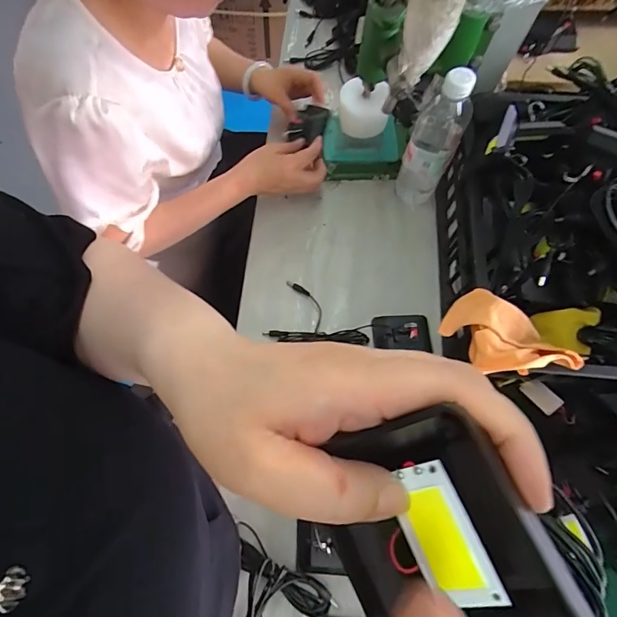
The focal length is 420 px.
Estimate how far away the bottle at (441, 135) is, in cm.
60.6
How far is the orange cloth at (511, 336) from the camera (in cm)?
45.3
